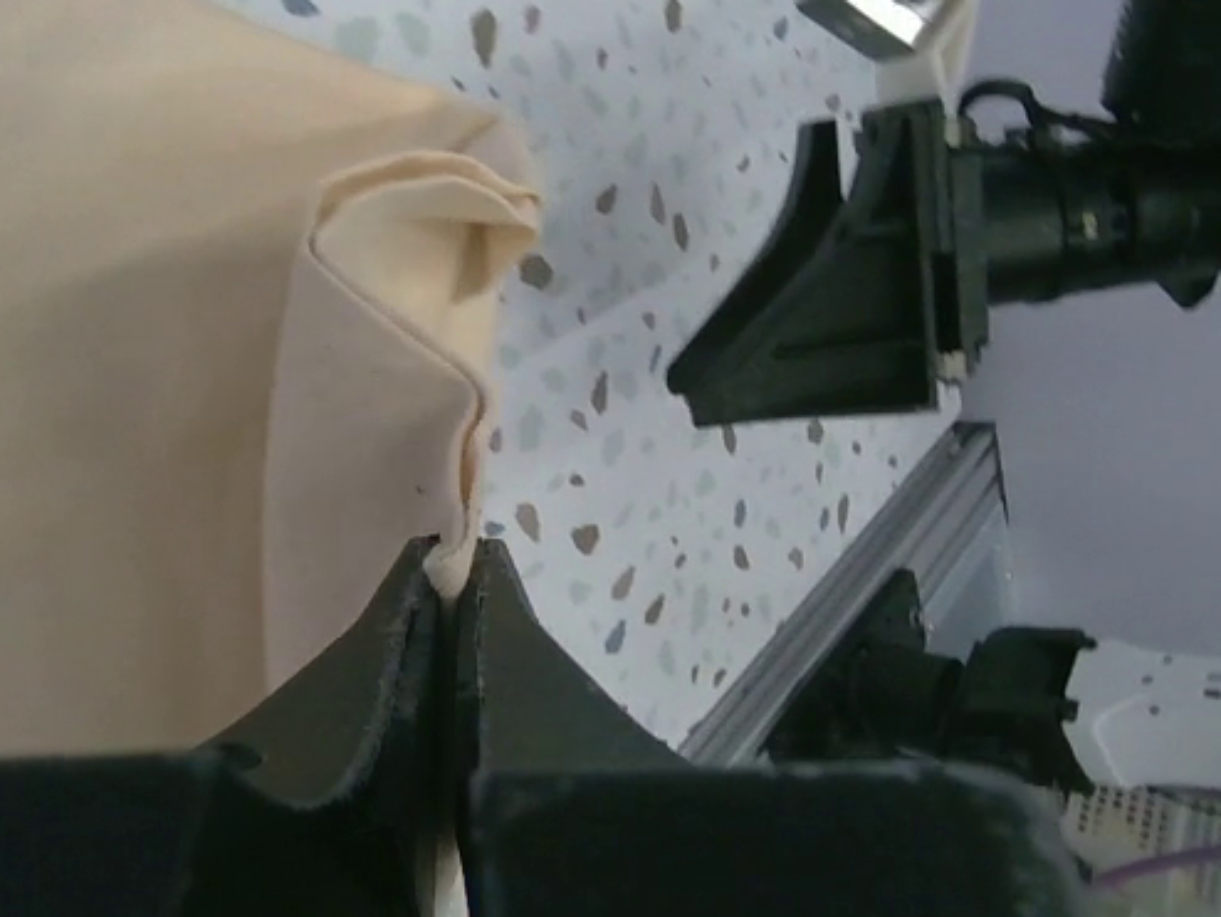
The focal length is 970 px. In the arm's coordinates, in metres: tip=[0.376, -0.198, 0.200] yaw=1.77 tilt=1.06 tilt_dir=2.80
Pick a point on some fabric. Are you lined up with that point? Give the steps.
Fabric: pixel (100, 354)
Spot straight below the gripper: (60, 474)
Error right in the image ~ 0.010 m
Error up in the image ~ 0.035 m
Image right, in the arm's axes = (cos(yaw), sin(yaw)) = (cos(1.77), sin(1.77)) = (-0.198, 0.980)
Image up, in the arm's axes = (-sin(yaw), cos(yaw)) = (-0.980, -0.198)
Move = error right * image right + error up * image up = 0.010 * (-0.198, 0.980) + 0.035 * (-0.980, -0.198) = (-0.036, 0.003) m
Target = tip + move = (0.376, -0.198) + (-0.036, 0.003) = (0.340, -0.195) m
Distance to move = sqrt((-0.036)**2 + 0.003**2) = 0.036 m
Lined up (within 0.02 m)? 0.036 >= 0.02, so no
